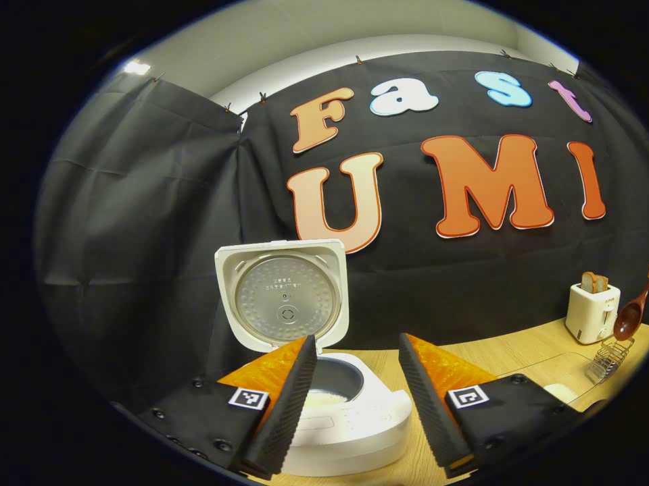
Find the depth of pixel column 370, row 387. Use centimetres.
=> 23.5 centimetres
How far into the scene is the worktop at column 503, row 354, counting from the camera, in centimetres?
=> 35.6 centimetres
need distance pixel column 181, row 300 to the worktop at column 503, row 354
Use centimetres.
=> 97.7 centimetres
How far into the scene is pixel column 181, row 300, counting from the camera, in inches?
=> 22.2 inches
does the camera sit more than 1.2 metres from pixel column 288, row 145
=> nope
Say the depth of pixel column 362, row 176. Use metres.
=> 0.575 metres
